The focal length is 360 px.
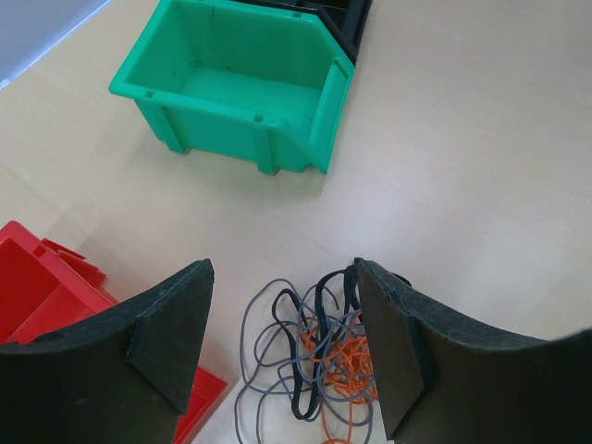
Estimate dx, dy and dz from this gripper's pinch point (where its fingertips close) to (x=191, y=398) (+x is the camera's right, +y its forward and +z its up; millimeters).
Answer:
(-64, 84, -95)

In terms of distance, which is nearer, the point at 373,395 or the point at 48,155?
the point at 373,395

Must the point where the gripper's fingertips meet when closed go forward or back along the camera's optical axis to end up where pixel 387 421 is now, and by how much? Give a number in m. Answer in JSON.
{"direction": "back", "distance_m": 0.044}

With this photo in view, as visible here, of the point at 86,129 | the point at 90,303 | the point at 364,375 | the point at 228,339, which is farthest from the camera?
the point at 86,129

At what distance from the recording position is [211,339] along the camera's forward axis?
28.7cm

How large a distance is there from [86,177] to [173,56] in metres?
0.141

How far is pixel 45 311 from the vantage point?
29.4 cm

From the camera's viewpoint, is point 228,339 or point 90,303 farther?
point 228,339

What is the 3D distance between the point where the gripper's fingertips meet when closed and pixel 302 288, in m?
0.156

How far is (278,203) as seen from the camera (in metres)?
0.329

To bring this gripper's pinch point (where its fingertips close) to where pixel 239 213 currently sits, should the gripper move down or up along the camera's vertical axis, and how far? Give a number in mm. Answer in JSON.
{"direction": "up", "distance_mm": 29}

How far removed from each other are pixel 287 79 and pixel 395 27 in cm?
14.7

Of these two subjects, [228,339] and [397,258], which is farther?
[397,258]

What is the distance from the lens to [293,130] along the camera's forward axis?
27.6 cm

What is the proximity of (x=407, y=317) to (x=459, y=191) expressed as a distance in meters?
0.281

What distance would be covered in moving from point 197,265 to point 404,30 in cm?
39.2

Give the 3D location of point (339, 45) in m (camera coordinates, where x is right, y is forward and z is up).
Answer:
(0.037, 0.328, 0.165)

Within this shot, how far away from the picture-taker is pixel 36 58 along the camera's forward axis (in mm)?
401

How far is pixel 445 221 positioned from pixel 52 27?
0.470m

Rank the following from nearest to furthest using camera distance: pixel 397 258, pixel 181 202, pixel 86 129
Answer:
pixel 397 258, pixel 181 202, pixel 86 129

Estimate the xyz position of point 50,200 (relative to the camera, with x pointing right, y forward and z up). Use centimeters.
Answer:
(-23.2, 33.5, 2.5)

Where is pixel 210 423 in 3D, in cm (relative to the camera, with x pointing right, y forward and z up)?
(-6.5, 26.5, -14.5)

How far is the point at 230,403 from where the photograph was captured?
0.270 m

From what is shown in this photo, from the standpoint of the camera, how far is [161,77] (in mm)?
329

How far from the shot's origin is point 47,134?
36.2 cm

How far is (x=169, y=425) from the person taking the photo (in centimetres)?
10.2

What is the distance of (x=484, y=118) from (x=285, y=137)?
216 millimetres
